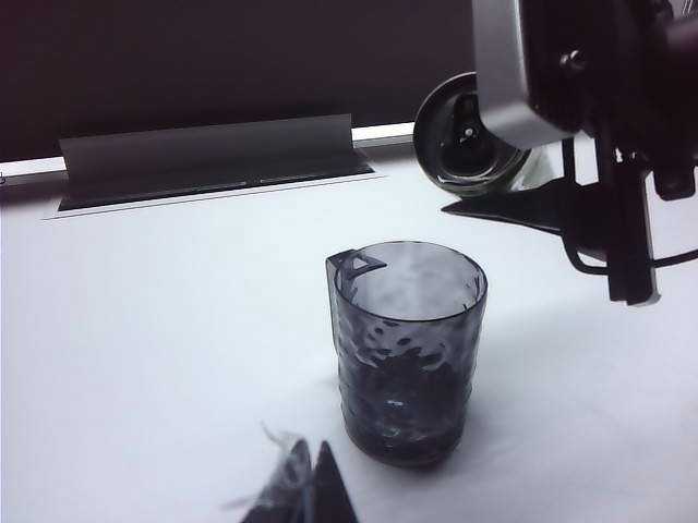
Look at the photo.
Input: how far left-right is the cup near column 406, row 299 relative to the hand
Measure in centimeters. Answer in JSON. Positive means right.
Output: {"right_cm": 3.6}
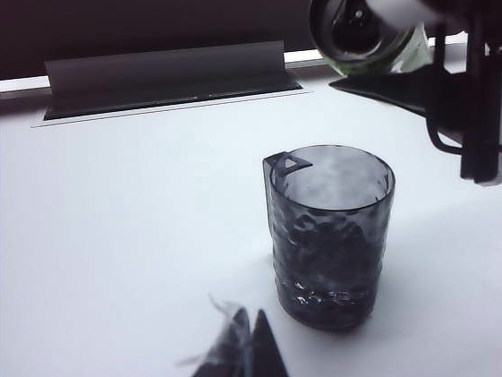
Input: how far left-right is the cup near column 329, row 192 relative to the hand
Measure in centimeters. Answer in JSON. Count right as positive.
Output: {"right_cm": 3.8}
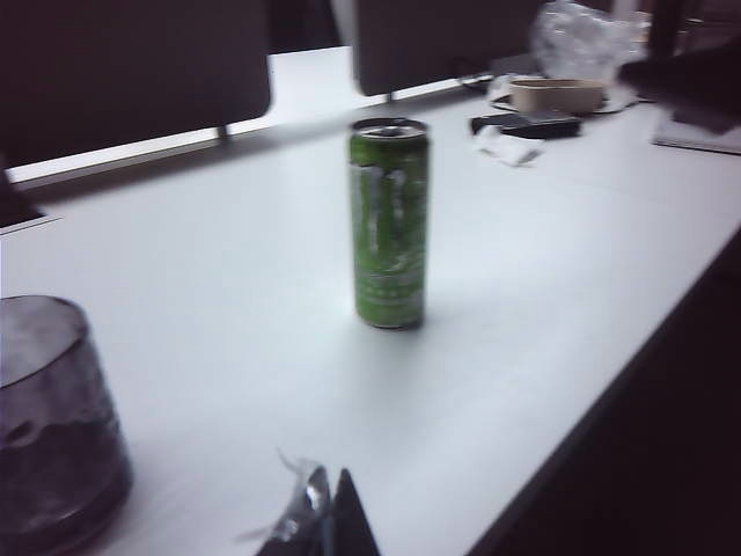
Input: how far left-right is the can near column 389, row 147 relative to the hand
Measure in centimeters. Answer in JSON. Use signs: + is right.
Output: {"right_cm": 1.2}
